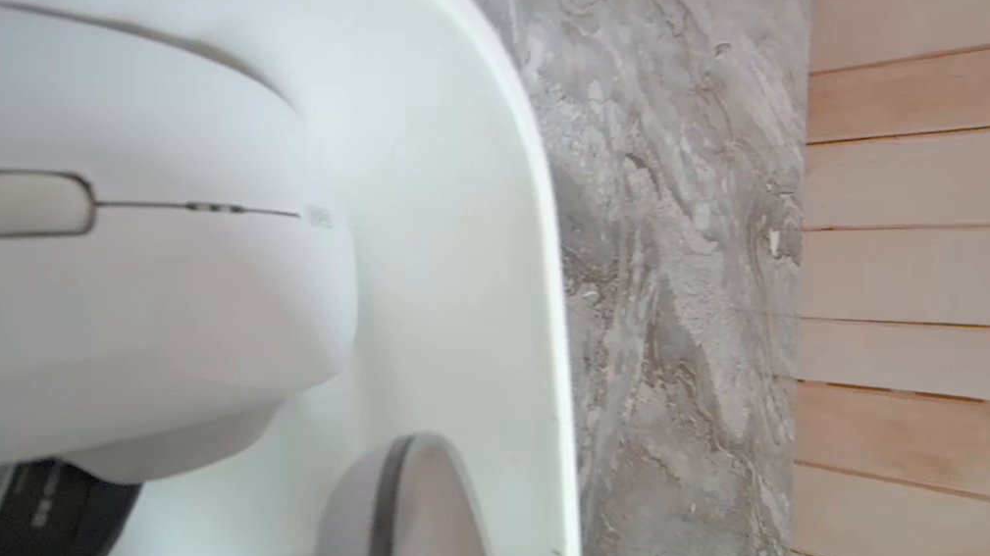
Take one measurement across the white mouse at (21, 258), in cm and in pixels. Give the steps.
True span ≈ 5.4 cm
Opposite edges: (12, 460), (33, 12)
Apparent span = √((33 − 12)² + (460 − 12)²) = 448 px
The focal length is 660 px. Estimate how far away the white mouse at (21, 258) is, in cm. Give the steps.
Distance = focal length × true span / apparent span = 660 × 5.4 / 448 = 8.0 cm
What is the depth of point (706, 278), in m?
0.365
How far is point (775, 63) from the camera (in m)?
0.432
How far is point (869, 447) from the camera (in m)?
0.536
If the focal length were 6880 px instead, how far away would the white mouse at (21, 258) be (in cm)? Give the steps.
Distance = focal length × true span / apparent span = 6880 × 5.4 / 448 = 82.9 cm
